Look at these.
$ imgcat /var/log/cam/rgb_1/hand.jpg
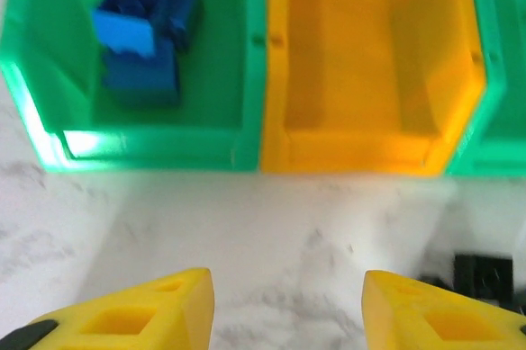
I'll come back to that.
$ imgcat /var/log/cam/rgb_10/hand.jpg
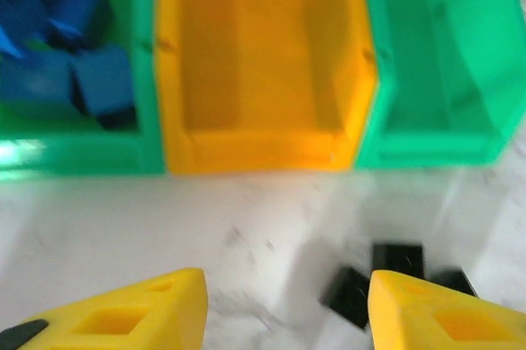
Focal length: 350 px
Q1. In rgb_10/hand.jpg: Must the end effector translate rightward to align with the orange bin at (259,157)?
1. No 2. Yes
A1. 1

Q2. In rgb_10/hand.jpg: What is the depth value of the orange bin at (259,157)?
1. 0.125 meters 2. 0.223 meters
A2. 2

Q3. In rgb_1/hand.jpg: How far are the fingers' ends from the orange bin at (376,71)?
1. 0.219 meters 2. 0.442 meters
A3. 1

